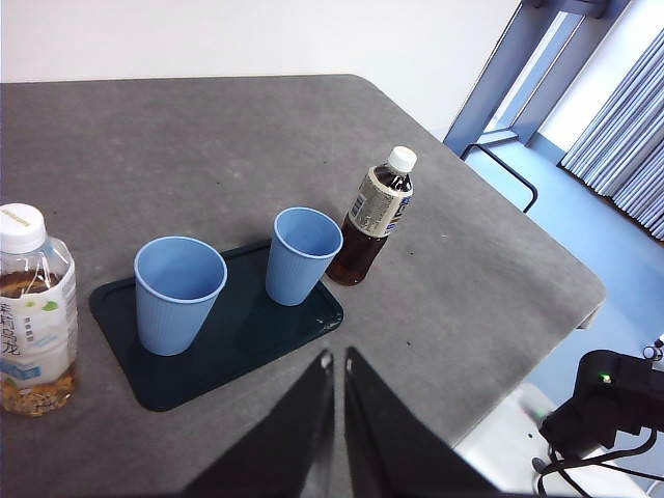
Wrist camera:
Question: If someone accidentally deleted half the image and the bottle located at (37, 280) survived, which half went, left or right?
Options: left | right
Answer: right

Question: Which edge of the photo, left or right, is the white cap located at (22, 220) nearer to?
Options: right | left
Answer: left

